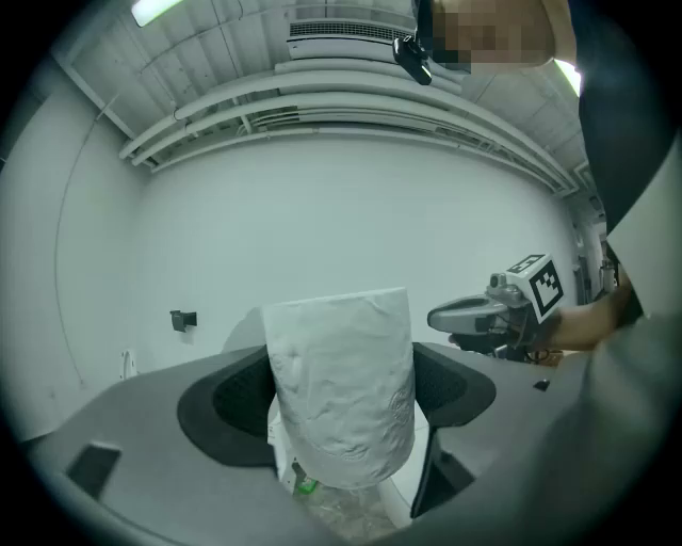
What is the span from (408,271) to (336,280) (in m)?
0.49

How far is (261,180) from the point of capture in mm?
1093

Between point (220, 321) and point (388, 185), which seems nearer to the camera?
point (220, 321)

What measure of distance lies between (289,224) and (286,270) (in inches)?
12.52

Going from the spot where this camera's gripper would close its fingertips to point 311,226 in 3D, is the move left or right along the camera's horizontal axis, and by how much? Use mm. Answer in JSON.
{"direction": "left", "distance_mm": 209}

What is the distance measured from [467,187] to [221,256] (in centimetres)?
215.6

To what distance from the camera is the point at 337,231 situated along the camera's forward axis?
1.05 meters

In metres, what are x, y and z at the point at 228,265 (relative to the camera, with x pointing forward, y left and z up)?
(0.991, 0.791, 0.050)

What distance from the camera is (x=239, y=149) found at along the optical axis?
3.738 feet

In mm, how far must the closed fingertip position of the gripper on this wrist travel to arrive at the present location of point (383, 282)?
938

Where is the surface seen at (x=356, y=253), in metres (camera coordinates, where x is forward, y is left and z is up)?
(1.031, -0.096, 0.122)

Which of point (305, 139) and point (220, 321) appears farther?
point (305, 139)

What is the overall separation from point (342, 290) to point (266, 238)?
0.62 meters

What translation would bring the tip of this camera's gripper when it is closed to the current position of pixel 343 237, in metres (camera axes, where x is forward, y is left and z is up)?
(0.934, -0.006, 0.284)

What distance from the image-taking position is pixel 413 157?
3.889 feet

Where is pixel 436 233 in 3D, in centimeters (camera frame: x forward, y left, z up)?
(107.8, -70.5, 29.1)

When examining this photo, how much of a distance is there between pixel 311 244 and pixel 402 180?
0.88m

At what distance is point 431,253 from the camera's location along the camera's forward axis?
105.3 cm

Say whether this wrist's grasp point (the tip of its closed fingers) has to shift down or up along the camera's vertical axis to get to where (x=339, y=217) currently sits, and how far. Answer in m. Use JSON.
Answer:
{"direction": "up", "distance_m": 0.431}

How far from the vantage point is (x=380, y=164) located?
3.780 ft

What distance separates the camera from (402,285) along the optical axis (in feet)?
3.32

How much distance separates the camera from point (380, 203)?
109.2cm

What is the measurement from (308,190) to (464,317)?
1.19 meters

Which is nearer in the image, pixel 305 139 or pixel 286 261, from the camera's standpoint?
pixel 286 261

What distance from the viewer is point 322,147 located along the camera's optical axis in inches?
45.62
